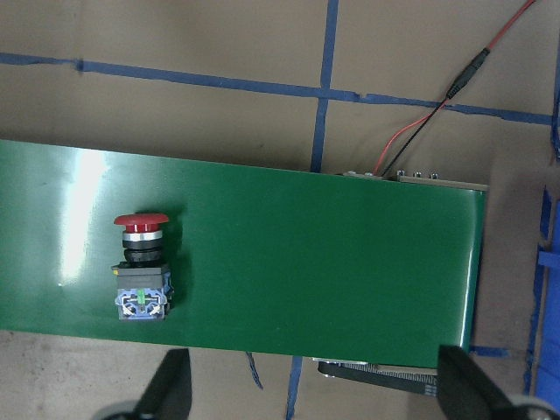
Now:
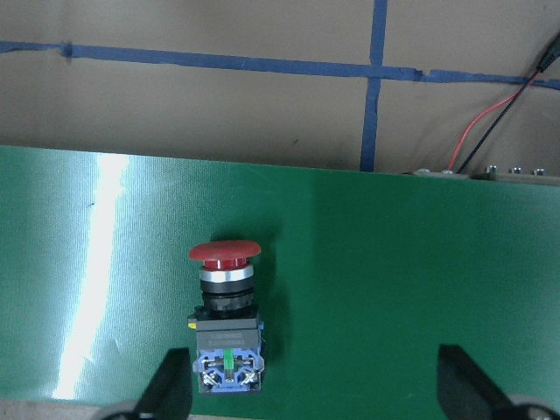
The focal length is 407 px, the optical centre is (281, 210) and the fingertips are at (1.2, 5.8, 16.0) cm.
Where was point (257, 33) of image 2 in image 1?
[233, 58]
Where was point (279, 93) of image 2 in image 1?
[249, 107]
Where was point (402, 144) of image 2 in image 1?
[344, 151]
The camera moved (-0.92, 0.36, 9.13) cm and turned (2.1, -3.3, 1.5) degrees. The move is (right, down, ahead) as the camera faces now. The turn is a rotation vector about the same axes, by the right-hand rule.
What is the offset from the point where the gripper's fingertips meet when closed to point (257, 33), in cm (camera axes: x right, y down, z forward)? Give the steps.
Same point in image 1: (233, 58)
Lens distortion: small
Corrected for the turn = (233, 58) rotated by (-2.1, 3.3, -1.5) degrees = (253, 77)
Shift in y = 77 - 33 = 44 px
Pixels from centre = 77 - 210 = -133 px
Depth = (focal length * move down - pixels from centre * move ahead) / shift = (407 * 0.36 - (-133) * 9.13) / 44 = (146.52 - (-1214.29)) / 44 = 1360.81 / 44 = 30.9 cm
Right of the camera = (x - centre x) * depth / focal length = (257 - 281) * 30.9 / 407 = -1.8 cm
Down from the camera = (y - centre y) * depth / focal length = (33 - 210) * 30.9 / 407 = -13.4 cm
From the fingertips = (right, down, depth) - fingertips = (-1.8, -13.4, 30.9) - (1.2, 5.8, 16.0) = (-3.0, -19.2, 14.9) cm
Between the fingers? no
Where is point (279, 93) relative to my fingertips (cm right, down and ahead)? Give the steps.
Same point in image 1: (249, 107)
Lens distortion: small
Corrected for the turn = (249, 107) rotated by (-2.1, 3.3, -1.5) degrees = (270, 124)
Shift in y = 124 - 93 = 31 px
Pixels from centre = 124 - 210 = -86 px
Depth = (focal length * move down - pixels from centre * move ahead) / shift = (407 * 0.36 - (-86) * 9.13) / 31 = (146.52 - (-785.18)) / 31 = 931.7 / 31 = 30.1 cm
Right of the camera = (x - centre x) * depth / focal length = (279 - 281) * 30.1 / 407 = -0.1 cm
Down from the camera = (y - centre y) * depth / focal length = (93 - 210) * 30.1 / 407 = -8.7 cm
From the fingertips = (right, down, depth) - fingertips = (-0.1, -8.7, 30.1) - (1.2, 5.8, 16.0) = (-1.3, -14.5, 14.1) cm
Between the fingers? no
